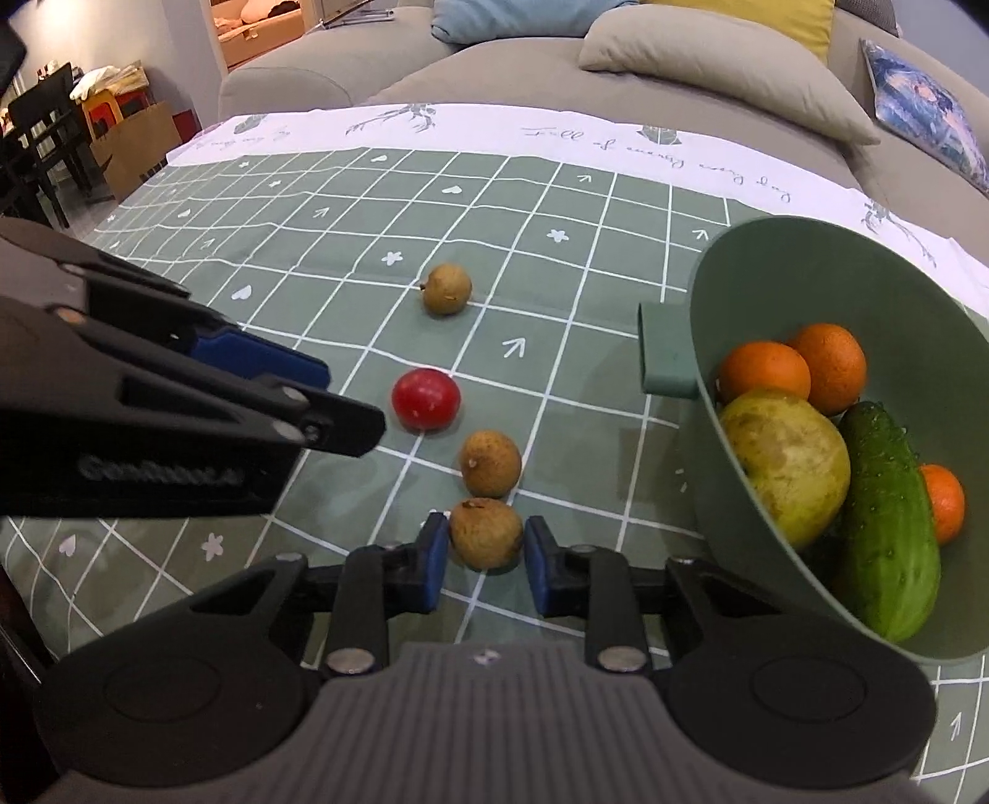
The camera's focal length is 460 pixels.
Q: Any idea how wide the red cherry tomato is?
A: Around 3.1 cm.
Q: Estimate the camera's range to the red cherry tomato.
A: Around 19.3 cm.
